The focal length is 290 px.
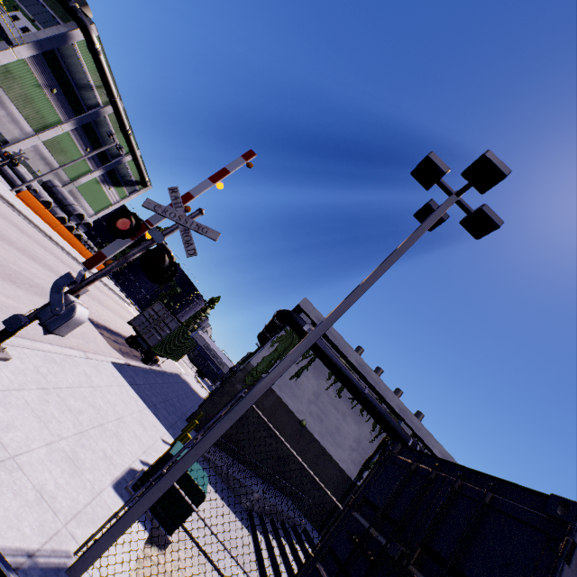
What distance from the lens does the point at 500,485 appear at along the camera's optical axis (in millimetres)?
2668

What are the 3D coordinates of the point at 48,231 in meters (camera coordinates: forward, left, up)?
(26.52, 22.08, 5.26)

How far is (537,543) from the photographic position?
2123 mm

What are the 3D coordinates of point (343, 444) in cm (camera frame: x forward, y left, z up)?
(1883, -356, -1015)

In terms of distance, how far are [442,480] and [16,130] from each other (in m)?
43.7

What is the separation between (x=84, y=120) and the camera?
110 feet

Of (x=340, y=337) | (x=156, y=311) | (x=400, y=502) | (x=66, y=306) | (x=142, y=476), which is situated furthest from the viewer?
(x=340, y=337)

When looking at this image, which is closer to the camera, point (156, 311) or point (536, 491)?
point (536, 491)

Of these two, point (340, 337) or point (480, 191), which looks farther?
point (340, 337)

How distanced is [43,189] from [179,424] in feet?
117

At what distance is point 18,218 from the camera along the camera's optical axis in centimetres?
2023

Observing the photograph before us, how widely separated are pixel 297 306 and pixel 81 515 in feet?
54.4

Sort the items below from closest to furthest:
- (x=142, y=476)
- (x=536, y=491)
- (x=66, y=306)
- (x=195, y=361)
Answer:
(x=536, y=491), (x=66, y=306), (x=142, y=476), (x=195, y=361)

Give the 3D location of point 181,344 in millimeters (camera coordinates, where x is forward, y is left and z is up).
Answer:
(23281, 8621, -4547)

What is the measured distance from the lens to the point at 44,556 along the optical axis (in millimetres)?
3541

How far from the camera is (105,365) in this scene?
1131 centimetres

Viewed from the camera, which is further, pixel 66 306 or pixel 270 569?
pixel 270 569

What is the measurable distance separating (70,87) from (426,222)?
40004 millimetres

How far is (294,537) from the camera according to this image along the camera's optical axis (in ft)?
41.8

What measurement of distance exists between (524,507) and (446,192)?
6738mm

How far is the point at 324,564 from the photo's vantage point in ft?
11.6

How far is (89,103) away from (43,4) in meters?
7.96

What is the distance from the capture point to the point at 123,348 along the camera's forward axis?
18453 millimetres
